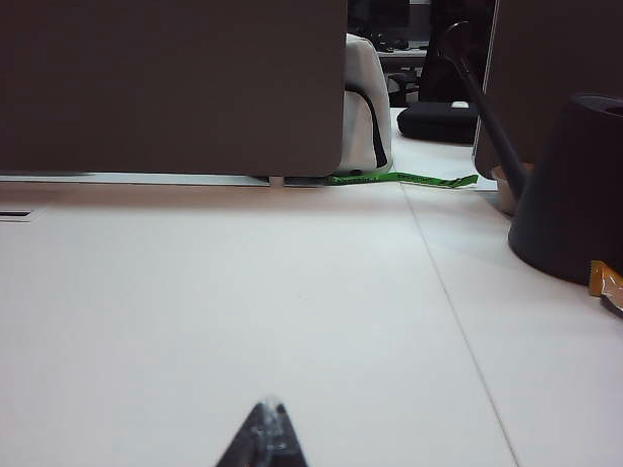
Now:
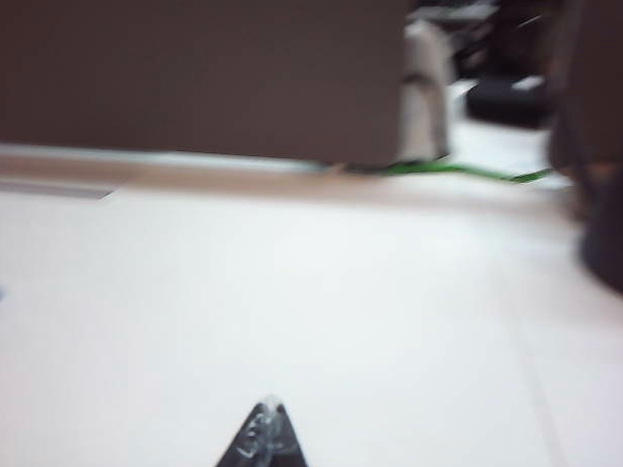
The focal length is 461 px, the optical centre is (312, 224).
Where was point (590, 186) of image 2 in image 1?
[517, 179]
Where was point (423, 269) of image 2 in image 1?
[364, 263]
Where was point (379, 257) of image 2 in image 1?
[321, 255]
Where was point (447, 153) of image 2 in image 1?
[387, 162]
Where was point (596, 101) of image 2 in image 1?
[516, 105]
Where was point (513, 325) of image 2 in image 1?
[452, 307]
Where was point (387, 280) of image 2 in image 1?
[329, 275]
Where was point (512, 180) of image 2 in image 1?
[448, 184]
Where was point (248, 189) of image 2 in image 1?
[188, 200]
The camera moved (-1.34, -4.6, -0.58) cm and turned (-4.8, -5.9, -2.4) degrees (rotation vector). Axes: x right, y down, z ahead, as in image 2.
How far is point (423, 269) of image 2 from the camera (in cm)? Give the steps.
Same point in image 1: (364, 263)
Lens distortion: small
Corrected for the turn = (364, 263) rotated by (4.8, 5.9, 2.4) degrees = (412, 228)
Shift in y = 228 - 269 = -41 px
Pixels from centre = 228 - 224 = 4 px
Depth = (focal length * move down - pixels from centre * move ahead) / shift = (461 * (-4.6) - 4 * (-0.58)) / (-41) = (-2120.6 - (-2.32)) / (-41) = -2118.28 / (-41) = 51.7 cm
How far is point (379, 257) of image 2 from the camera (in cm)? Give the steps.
Same point in image 1: (321, 255)
Lens distortion: small
Corrected for the turn = (321, 255) rotated by (4.8, 5.9, 2.4) degrees = (368, 218)
Shift in y = 218 - 257 = -39 px
Pixels from centre = 218 - 224 = -6 px
Depth = (focal length * move down - pixels from centre * move ahead) / shift = (461 * (-4.6) - (-6) * (-0.58)) / (-39) = (-2120.6 - 3.48) / (-39) = -2124.08 / (-39) = 54.5 cm
